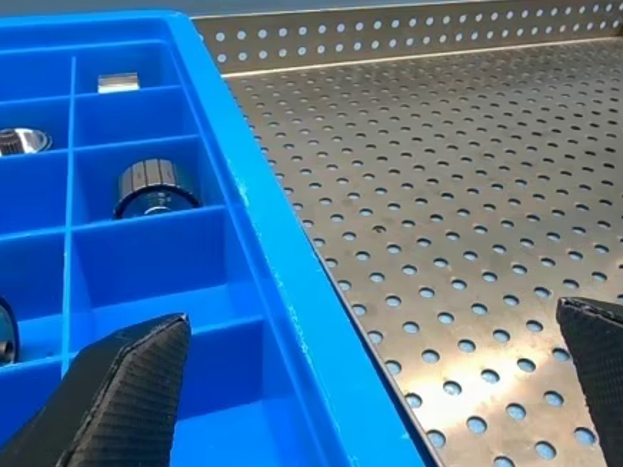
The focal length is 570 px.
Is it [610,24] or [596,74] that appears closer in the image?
[596,74]

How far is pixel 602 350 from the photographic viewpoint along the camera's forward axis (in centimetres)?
9.0

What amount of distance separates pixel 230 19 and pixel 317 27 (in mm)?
69

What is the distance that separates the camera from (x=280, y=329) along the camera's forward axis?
0.144 meters

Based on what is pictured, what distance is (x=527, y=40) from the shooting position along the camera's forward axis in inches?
19.94

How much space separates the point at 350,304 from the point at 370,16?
0.305 meters

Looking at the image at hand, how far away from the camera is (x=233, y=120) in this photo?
0.220 meters

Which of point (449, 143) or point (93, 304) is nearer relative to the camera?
point (93, 304)

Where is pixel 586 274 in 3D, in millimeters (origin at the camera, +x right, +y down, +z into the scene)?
(122, 18, 248)

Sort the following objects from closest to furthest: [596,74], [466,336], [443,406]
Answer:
[443,406], [466,336], [596,74]

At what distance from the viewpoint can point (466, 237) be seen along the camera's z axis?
267 millimetres

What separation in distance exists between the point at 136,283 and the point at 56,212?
0.065 m

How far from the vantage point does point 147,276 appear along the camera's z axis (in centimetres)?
20.7

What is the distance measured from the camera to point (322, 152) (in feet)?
1.092

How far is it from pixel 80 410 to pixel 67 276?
4.20 inches

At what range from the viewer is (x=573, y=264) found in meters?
0.254

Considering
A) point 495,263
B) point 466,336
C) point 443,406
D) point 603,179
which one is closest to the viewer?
point 443,406

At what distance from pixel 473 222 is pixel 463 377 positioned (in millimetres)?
101

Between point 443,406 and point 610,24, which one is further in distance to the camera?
point 610,24

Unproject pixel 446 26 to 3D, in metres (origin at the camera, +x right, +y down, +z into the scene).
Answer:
(0.113, -0.174, 0.476)

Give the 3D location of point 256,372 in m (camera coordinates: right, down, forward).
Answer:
(-0.016, 0.041, 0.168)

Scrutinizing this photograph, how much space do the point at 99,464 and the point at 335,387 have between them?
0.060 metres

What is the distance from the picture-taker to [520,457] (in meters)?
0.171
